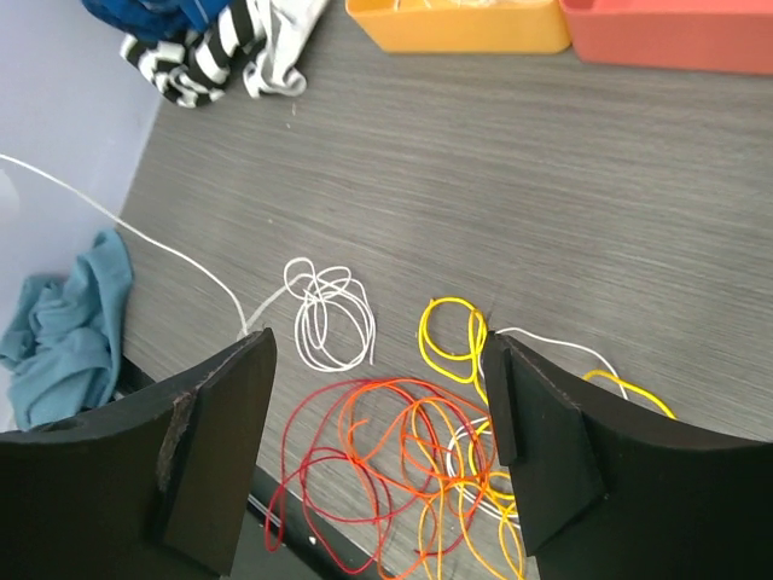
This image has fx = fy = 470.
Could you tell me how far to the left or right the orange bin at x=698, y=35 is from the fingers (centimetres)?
Right: 18.2 cm.
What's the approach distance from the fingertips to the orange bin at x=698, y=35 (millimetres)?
206 mm.
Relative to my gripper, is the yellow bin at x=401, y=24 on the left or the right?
Right.
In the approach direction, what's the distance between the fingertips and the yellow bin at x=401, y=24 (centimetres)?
32.5 cm.
